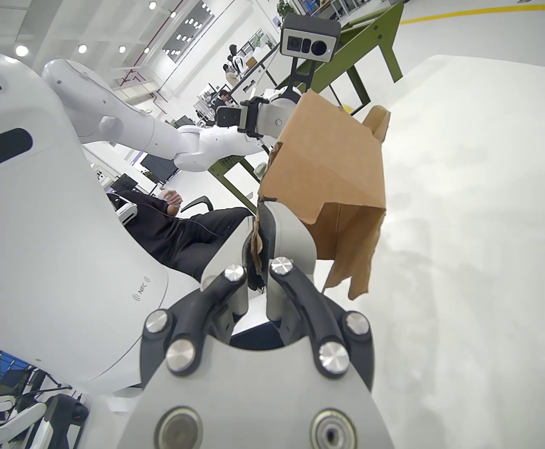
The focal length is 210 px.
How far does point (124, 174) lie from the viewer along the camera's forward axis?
4.326 meters

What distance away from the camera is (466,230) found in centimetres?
25.4

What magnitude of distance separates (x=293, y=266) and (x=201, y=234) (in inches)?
39.26

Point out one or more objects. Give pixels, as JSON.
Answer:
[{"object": "carton", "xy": [337, 169]}]

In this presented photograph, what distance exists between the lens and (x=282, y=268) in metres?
0.084

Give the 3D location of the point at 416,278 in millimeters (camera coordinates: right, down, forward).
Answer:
(213, 82, 268)

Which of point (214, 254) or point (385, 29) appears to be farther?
point (214, 254)

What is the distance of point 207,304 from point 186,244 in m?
0.996

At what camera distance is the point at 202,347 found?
0.061 m

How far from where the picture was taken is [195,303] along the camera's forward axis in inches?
2.85

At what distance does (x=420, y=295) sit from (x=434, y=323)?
0.117ft

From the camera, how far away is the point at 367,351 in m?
0.062

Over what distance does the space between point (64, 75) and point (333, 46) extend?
0.419 meters

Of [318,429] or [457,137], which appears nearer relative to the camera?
[318,429]

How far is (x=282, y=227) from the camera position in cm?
9.8

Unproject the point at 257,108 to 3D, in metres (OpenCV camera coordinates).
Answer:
(-0.005, -0.141, 0.256)

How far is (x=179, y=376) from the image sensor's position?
0.178ft

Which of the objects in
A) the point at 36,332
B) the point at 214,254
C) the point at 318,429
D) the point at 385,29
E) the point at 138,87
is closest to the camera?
the point at 318,429
